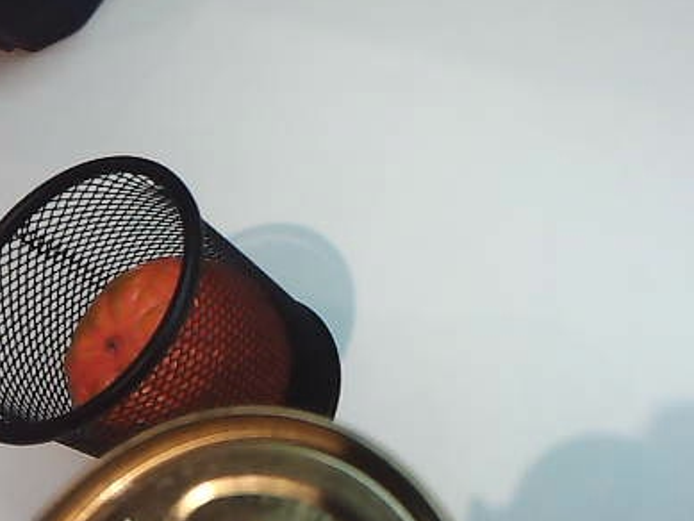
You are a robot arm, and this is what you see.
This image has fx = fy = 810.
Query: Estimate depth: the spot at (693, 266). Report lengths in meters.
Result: ~0.262 m
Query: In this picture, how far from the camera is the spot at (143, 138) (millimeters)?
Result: ~421 mm
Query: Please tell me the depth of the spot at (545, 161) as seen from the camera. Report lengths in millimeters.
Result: ~306 mm
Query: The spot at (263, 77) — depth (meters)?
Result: ~0.402 m
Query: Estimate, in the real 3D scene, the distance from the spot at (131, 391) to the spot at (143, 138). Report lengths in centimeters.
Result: ~23.6 cm
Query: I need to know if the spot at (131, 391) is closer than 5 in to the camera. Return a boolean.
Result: False
